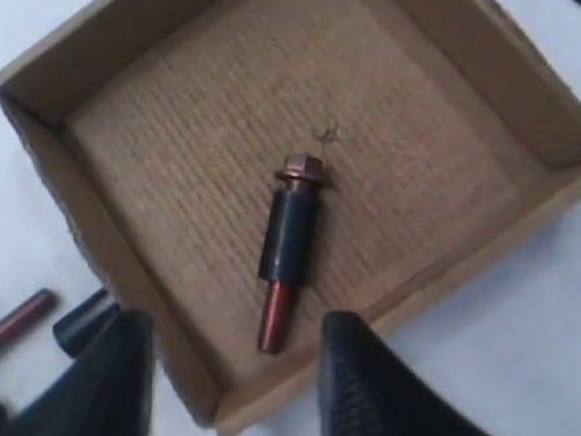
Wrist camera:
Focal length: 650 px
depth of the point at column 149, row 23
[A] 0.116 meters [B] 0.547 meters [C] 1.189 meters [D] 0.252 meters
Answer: D
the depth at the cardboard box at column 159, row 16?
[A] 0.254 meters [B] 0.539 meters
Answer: A
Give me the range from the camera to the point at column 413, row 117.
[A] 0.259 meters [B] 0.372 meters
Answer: A
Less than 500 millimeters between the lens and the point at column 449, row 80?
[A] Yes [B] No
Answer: A
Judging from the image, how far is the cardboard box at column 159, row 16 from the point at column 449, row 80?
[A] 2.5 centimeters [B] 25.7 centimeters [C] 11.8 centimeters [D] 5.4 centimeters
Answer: C
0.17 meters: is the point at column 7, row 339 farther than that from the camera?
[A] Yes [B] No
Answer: A
